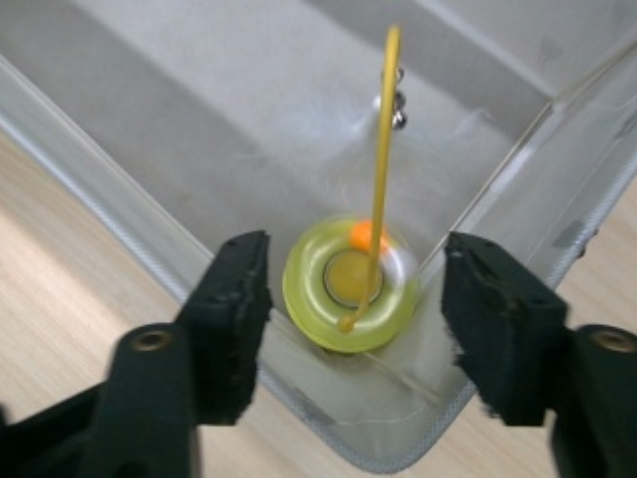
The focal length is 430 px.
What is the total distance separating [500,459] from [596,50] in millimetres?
282

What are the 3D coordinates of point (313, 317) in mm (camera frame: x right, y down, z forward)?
(-3, 47, 258)

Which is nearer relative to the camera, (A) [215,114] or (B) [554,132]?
(B) [554,132]

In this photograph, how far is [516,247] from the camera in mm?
177

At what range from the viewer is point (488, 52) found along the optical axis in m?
0.344

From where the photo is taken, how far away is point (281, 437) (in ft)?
1.016

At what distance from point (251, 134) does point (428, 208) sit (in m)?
0.150

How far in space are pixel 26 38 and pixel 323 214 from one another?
0.300m

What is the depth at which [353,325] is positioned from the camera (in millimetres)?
256

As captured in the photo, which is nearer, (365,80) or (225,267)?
(225,267)

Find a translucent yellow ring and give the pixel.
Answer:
(351, 285)

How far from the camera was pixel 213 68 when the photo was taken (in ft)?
1.170

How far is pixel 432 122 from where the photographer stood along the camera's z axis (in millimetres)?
339

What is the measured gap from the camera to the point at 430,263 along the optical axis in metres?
0.321

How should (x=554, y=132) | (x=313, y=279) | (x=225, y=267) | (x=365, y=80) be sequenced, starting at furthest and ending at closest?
(x=365, y=80)
(x=554, y=132)
(x=313, y=279)
(x=225, y=267)

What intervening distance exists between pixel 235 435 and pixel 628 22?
0.365m

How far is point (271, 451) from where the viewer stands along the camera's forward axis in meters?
0.308

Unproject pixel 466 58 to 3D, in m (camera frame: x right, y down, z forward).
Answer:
(0.119, -0.145, 0.345)
